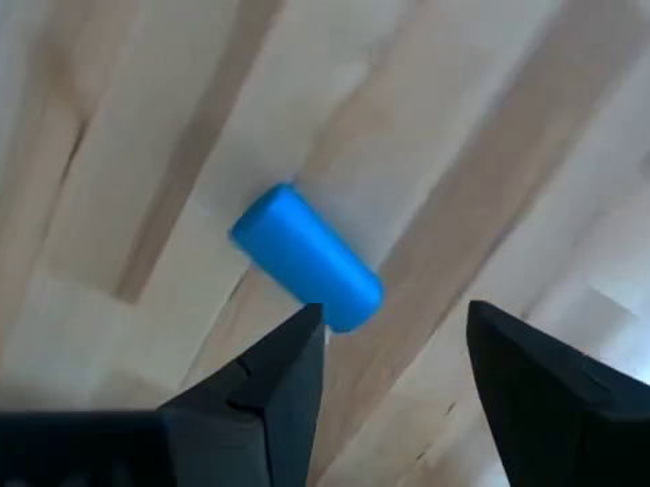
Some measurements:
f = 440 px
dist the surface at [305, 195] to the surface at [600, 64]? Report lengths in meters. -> about 0.133m
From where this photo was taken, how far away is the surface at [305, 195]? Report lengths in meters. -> about 0.190m
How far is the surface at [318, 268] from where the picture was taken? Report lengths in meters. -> about 0.180m
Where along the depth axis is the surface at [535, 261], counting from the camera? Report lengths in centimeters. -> about 20.4cm
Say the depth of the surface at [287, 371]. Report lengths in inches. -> about 2.8in
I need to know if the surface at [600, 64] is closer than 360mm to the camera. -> yes
